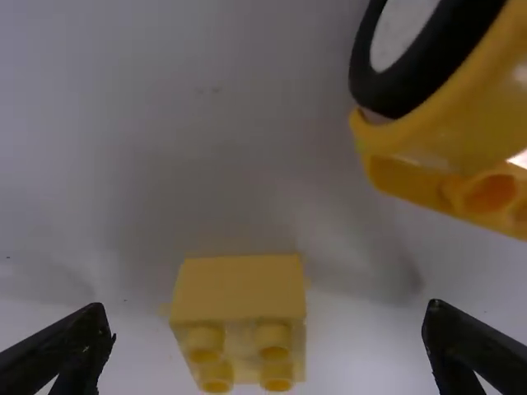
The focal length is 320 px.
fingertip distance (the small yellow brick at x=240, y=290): 2.2 cm.
